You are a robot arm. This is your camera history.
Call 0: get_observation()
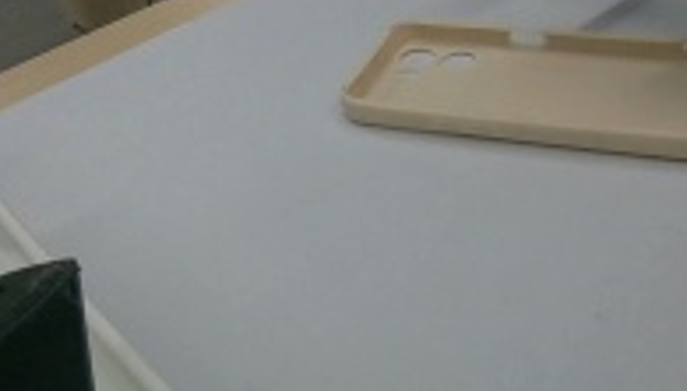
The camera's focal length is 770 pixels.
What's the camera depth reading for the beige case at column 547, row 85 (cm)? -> around 35.3 cm
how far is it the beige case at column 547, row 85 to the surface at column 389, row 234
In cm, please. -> around 12.0 cm
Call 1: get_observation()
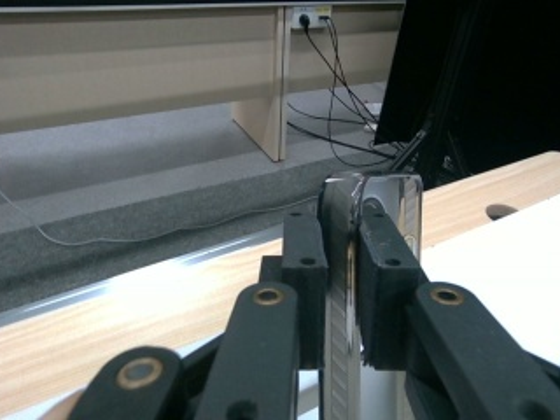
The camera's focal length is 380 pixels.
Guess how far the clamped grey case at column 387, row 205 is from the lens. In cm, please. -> around 11.6 cm
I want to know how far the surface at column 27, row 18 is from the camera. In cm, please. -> around 114.5 cm
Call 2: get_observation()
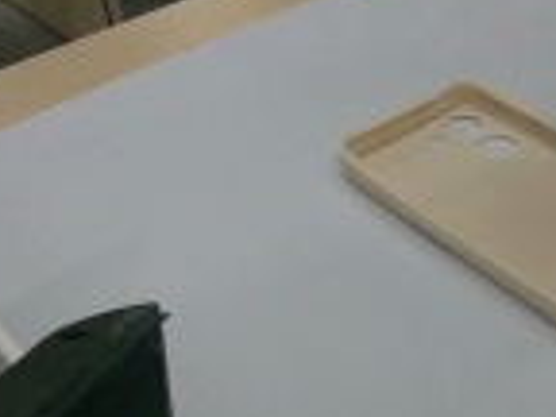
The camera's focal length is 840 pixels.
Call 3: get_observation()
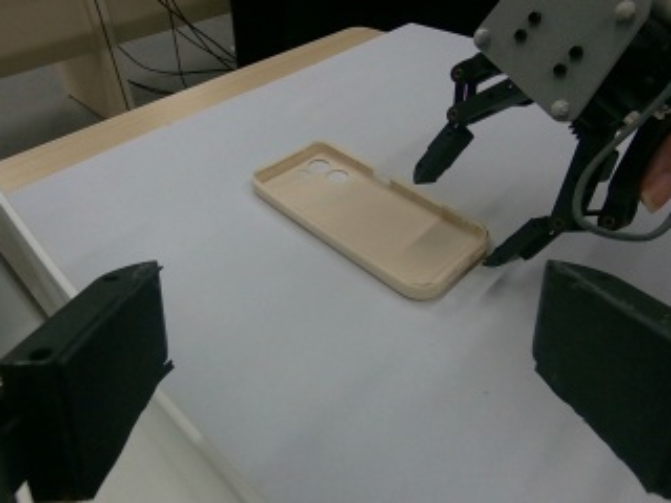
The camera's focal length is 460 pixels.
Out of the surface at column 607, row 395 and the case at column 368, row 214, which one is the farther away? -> the case at column 368, row 214
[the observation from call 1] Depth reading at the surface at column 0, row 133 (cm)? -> around 129.0 cm
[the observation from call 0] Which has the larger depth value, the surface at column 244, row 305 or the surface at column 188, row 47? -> the surface at column 188, row 47
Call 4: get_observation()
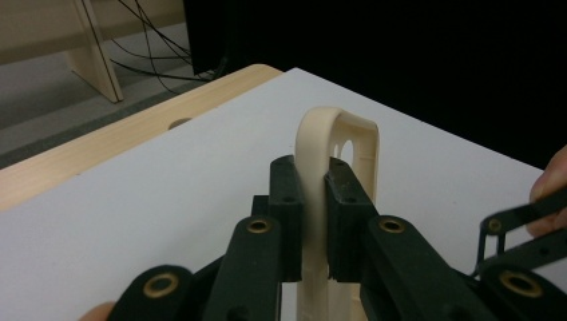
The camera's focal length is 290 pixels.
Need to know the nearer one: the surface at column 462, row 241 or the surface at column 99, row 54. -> the surface at column 462, row 241
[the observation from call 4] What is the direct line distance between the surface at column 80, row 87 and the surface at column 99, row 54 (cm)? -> around 40.4 cm
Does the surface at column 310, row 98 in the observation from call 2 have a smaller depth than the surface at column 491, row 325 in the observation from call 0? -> nope
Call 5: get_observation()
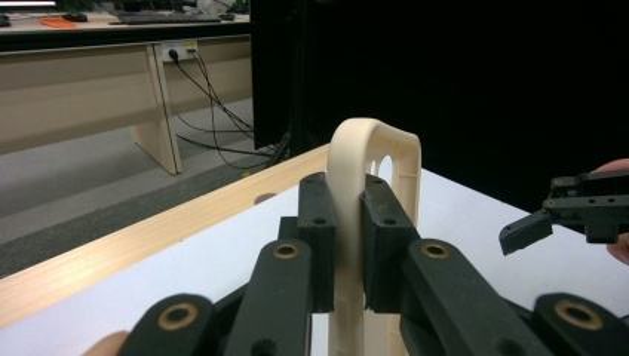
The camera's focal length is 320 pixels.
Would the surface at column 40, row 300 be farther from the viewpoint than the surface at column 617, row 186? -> yep
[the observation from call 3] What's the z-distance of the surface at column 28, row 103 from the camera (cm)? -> around 190.8 cm
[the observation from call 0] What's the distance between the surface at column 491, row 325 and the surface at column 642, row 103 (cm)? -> around 14.4 cm
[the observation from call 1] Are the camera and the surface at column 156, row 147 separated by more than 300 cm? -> nope
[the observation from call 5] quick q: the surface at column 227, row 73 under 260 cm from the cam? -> yep
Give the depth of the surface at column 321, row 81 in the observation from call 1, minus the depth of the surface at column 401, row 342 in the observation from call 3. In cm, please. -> 139.3 cm
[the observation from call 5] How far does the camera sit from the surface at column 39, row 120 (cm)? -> around 124.7 cm
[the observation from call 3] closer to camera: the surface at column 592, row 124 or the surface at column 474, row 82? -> the surface at column 592, row 124
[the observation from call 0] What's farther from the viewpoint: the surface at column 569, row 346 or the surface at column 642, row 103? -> the surface at column 642, row 103
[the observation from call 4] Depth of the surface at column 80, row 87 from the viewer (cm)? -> around 167.3 cm
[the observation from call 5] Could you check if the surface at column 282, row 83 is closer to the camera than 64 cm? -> nope
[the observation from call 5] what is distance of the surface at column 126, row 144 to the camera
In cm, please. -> around 201.1 cm
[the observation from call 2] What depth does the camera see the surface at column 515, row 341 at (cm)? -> around 27.2 cm
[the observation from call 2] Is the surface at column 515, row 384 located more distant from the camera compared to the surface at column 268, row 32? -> nope
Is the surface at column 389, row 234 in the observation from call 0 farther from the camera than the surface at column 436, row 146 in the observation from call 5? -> nope
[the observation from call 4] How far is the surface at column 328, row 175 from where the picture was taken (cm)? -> around 9.6 cm
